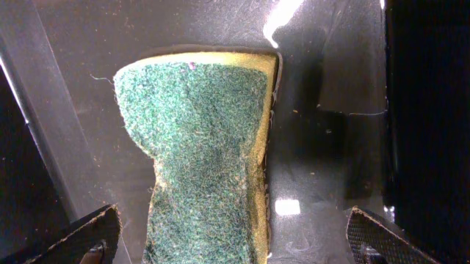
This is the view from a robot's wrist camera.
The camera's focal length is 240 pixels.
In the photo, does the sponge at pixel (206, 147) appear to the left of the hand? Reply YES or NO.
YES
Please estimate how far the sponge at pixel (206, 147) lies ahead of the gripper tips along its pointing axis. Roughly is fine.
approximately 0.01 meters
Up or down from the gripper's aim in the wrist cam: how far to the sponge at pixel (206, 147)? Roughly is fine.
up by 0.03 meters
